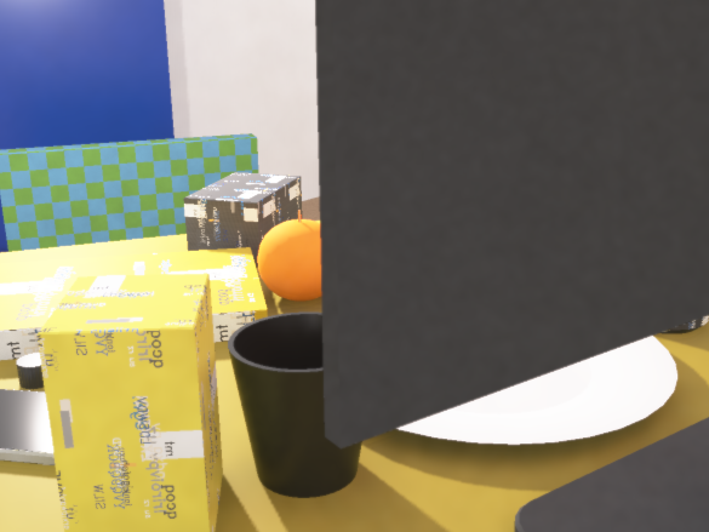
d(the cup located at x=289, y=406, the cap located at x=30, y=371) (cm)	24.2
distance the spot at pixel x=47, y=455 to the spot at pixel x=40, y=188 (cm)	199.2
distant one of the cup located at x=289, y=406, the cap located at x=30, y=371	cap
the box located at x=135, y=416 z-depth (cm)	39.1
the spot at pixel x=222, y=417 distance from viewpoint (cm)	55.3
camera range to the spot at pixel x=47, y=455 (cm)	49.7
